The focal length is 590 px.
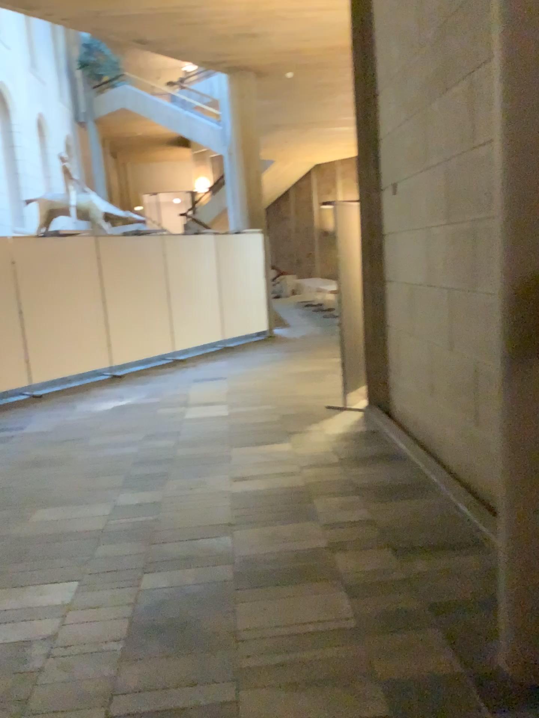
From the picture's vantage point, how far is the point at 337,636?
2.35 meters

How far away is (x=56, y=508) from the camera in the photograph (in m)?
3.79

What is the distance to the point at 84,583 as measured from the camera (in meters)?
2.88

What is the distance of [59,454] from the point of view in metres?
4.84

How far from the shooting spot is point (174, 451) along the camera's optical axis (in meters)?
4.72

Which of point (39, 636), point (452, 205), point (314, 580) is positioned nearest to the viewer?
point (39, 636)

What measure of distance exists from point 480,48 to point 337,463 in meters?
2.71

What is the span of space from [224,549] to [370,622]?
3.12 ft

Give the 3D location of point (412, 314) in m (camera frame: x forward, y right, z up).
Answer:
(4.49, 1.10, 0.28)

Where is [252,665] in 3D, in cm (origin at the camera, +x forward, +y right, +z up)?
(222, -6, -118)

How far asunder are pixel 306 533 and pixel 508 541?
1.42m

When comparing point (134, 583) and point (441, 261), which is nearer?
point (134, 583)

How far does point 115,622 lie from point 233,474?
5.55 ft

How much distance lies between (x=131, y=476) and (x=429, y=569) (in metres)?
2.26

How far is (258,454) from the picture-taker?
4.52m

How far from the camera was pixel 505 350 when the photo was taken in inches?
74.7

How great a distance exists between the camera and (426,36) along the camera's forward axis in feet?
12.2

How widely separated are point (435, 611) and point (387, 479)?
1.46m

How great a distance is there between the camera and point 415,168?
163 inches

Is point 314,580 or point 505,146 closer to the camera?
point 505,146

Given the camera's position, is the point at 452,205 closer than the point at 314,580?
No

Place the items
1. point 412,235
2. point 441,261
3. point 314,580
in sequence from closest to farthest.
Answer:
point 314,580 → point 441,261 → point 412,235

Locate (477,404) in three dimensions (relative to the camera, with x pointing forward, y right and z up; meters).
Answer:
(3.40, 1.20, -0.30)
